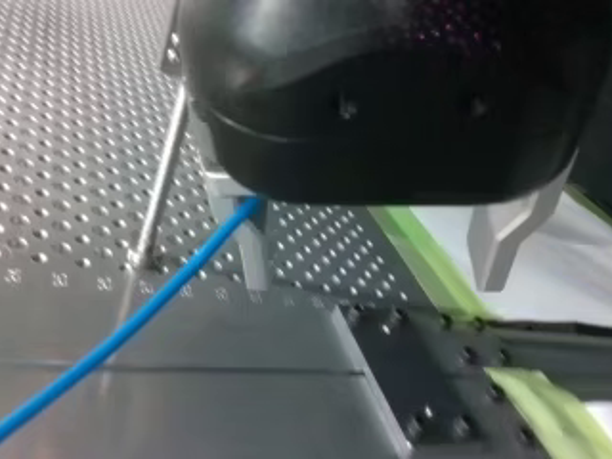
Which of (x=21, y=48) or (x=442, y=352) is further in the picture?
(x=21, y=48)

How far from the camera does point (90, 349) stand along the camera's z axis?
0.25 metres

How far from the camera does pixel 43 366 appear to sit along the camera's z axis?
0.24 metres

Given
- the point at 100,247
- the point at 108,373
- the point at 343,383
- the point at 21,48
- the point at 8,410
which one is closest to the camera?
the point at 8,410

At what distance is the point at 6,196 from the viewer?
1.057 feet

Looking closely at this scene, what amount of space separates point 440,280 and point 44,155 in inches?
11.01

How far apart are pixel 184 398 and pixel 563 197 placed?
675 mm

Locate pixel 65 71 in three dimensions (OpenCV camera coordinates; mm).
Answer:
(-195, -128, 489)

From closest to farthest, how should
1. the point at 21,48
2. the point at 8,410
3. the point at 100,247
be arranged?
1. the point at 8,410
2. the point at 100,247
3. the point at 21,48

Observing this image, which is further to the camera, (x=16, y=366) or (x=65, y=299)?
(x=65, y=299)

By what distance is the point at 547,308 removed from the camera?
0.46 meters

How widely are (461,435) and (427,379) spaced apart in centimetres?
3.8

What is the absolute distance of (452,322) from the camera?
0.38m

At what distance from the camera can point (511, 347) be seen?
0.39 meters

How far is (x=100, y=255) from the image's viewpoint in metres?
0.31

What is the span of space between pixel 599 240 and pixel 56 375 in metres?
0.64

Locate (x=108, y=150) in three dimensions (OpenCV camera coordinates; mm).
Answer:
(-134, -54, 405)

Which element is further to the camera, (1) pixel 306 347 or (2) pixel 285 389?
(1) pixel 306 347

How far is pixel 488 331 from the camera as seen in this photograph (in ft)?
1.28

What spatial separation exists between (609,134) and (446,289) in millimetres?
527

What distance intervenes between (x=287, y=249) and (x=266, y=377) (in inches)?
4.74

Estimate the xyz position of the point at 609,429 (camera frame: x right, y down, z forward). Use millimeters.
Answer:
(177, 117, 331)

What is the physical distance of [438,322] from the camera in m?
0.37
